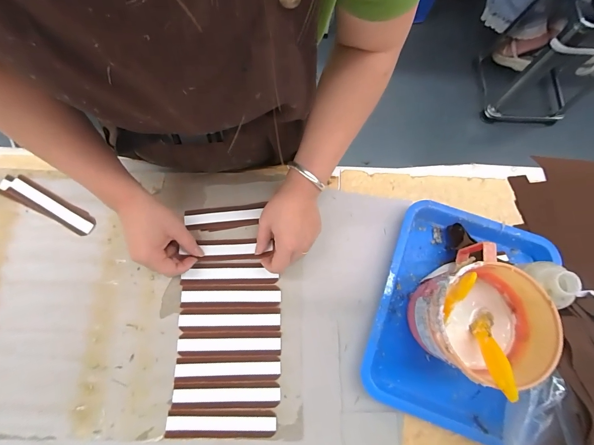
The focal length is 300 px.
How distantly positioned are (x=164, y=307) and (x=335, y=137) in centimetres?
32.9

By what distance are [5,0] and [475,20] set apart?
1.78m

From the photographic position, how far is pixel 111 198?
1.167ft

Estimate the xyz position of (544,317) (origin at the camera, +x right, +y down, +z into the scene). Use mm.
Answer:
(260, 100, 315)

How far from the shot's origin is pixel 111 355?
0.40m

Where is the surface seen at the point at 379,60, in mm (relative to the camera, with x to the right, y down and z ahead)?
(86, -169, 312)

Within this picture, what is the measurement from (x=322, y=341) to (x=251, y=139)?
0.29 meters

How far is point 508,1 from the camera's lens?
120.1 cm

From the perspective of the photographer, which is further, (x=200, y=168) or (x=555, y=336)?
(x=200, y=168)

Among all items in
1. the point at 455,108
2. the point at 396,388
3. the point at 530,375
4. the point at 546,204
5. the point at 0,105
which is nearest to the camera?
the point at 0,105

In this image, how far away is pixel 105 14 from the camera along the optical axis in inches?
6.12

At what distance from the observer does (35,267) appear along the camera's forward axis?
0.43m

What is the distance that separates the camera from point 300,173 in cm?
37.3

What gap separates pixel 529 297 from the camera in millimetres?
329

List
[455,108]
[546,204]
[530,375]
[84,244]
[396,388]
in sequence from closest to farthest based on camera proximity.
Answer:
[530,375] < [396,388] < [84,244] < [546,204] < [455,108]

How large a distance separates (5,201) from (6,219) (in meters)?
0.03

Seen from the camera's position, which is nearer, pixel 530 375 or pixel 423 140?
pixel 530 375

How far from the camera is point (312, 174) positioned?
37.2cm

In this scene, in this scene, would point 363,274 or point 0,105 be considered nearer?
point 0,105

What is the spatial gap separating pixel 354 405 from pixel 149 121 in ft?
1.35

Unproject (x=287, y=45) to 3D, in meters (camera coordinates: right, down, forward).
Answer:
(-0.007, -0.124, 0.208)

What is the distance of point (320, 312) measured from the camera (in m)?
0.43

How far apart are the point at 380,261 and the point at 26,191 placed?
0.54 metres
